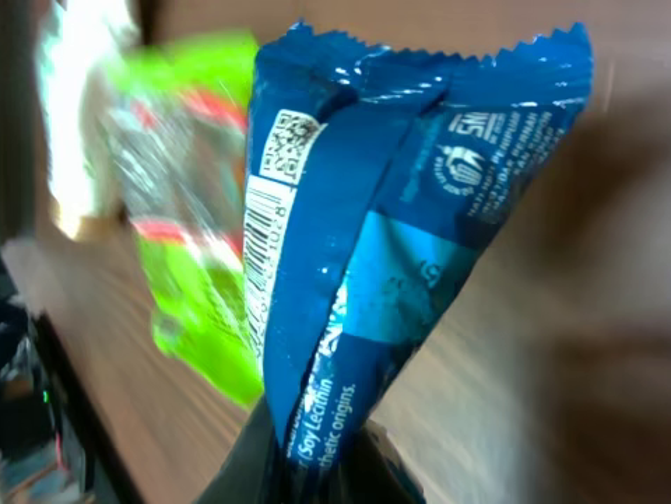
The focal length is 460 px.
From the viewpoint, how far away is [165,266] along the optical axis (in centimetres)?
26.1

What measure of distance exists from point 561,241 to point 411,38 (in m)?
0.089

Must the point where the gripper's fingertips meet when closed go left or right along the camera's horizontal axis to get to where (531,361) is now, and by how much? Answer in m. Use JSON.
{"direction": "right", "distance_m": 0.070}

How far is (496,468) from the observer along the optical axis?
0.164 m

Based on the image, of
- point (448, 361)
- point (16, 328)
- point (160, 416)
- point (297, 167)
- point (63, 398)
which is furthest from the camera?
point (16, 328)

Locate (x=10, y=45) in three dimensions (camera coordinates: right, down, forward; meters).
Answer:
(-0.354, -0.225, 0.465)

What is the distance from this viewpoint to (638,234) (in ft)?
0.420

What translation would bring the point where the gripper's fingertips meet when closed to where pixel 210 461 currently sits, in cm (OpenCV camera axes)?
(-8.1, 11.1, 21.5)

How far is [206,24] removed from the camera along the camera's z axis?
9.99 inches

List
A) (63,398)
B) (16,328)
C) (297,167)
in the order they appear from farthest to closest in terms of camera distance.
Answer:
1. (16,328)
2. (63,398)
3. (297,167)

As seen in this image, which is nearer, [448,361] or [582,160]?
[582,160]

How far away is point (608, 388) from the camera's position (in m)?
0.137

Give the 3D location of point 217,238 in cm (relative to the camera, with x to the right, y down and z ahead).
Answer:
(-5.7, -0.6, 21.5)

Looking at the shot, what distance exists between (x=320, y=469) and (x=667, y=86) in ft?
0.413

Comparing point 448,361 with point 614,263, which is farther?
point 448,361

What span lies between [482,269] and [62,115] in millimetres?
286

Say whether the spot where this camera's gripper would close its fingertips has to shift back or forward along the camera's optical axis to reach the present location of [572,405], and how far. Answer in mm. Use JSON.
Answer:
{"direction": "forward", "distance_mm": 50}

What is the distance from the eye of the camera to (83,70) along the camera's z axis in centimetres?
27.4

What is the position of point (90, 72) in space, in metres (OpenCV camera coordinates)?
(-0.156, -0.114, 0.275)

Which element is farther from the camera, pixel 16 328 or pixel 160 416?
pixel 16 328

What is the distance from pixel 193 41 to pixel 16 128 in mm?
380

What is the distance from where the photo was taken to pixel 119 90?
261 millimetres

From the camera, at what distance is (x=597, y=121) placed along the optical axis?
0.429ft

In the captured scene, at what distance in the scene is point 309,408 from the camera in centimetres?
6.4

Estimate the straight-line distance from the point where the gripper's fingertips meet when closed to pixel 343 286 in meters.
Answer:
0.046

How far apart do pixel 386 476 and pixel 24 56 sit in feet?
1.982

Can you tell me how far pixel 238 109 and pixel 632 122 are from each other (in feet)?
0.463
